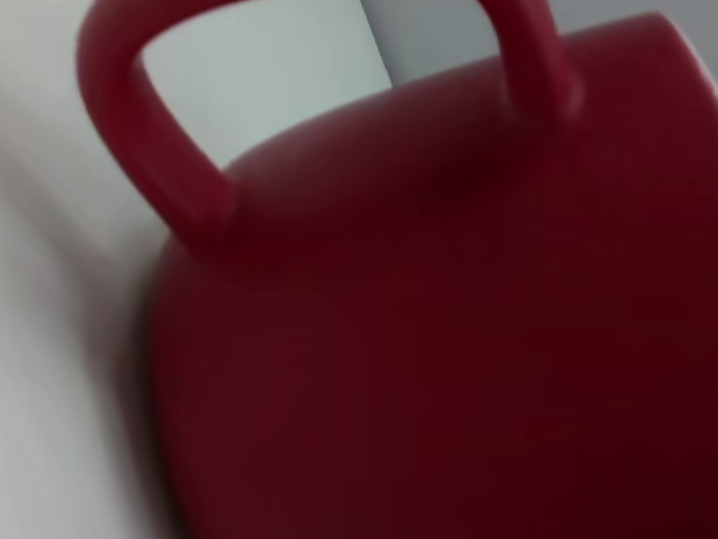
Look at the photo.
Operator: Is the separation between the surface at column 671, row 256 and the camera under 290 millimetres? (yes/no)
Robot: Yes.
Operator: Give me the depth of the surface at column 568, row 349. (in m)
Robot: Estimated at 0.115 metres.
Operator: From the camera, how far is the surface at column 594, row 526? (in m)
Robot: It's roughly 0.116 metres from the lens.
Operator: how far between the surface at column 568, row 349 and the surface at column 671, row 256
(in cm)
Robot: Around 1.6 centimetres, point to point.
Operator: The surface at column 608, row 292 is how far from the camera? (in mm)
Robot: The camera is 115 millimetres from the surface at column 608, row 292.
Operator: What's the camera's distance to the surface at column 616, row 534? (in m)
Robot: Looks like 0.116 metres.
